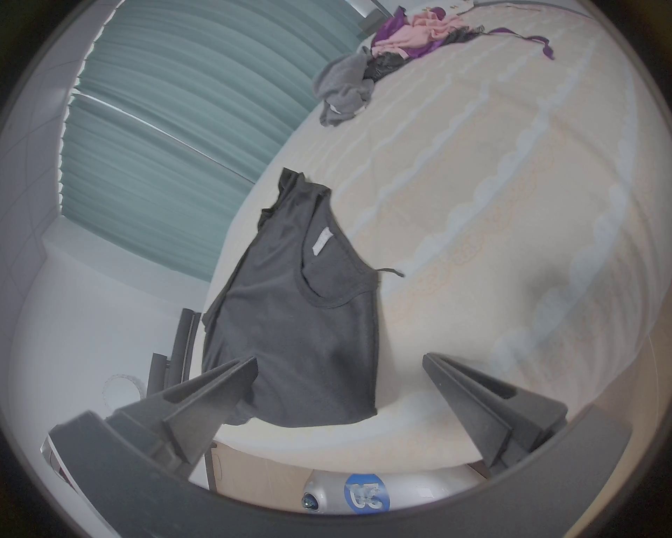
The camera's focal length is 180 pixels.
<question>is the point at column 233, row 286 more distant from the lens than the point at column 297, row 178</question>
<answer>Yes</answer>
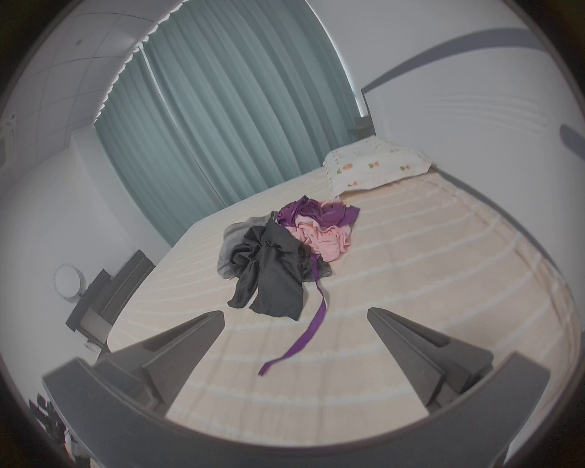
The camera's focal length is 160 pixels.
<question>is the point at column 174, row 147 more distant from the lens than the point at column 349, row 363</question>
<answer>Yes</answer>
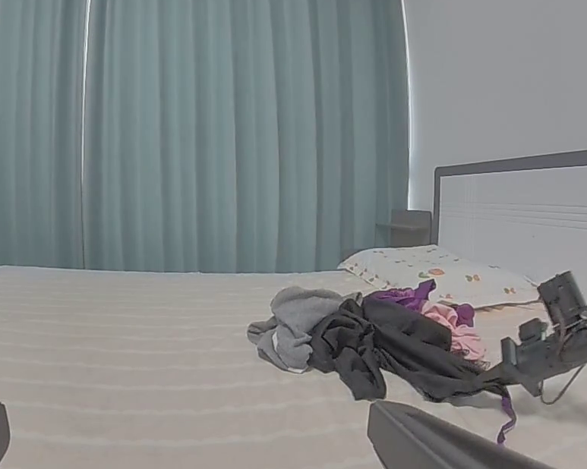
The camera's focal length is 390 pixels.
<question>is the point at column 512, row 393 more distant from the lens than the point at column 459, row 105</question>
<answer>No</answer>
